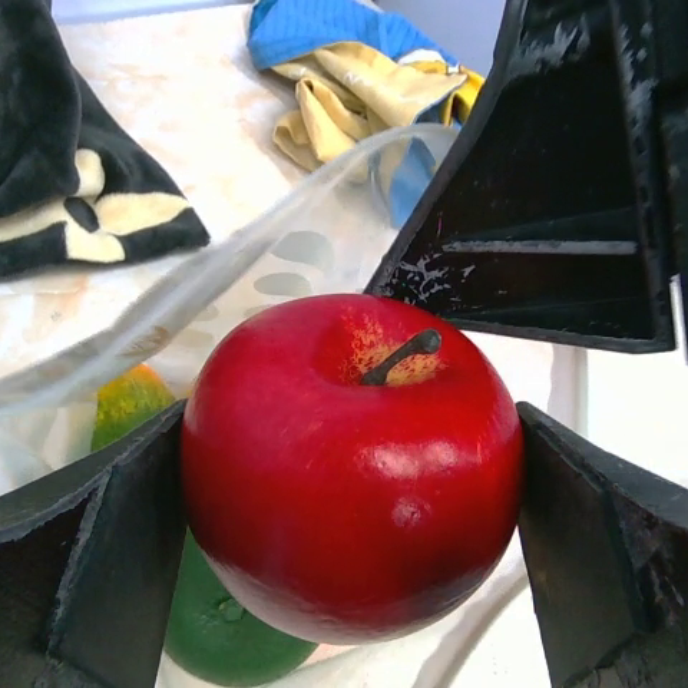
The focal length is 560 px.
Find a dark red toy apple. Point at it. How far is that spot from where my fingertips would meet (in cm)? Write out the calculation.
Where the fingertips would meet: at (354, 417), depth ≈ 14.9 cm
Dark red toy apple: at (354, 486), depth ≈ 9.7 cm
Forward = object depth - fingertip depth = 9.7 - 14.9 = -5.2 cm
Right of the fingertips ≈ 0.0 cm
Down from the fingertips ≈ 0.5 cm
Distance = √(forward² + right² + down²) = √((-5.2)² + 0.0² + 0.5²) = 5.2 cm
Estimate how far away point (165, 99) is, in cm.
48.6
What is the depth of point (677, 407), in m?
0.513
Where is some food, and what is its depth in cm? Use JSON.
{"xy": [215, 638], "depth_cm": 18.0}
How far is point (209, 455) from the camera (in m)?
0.107
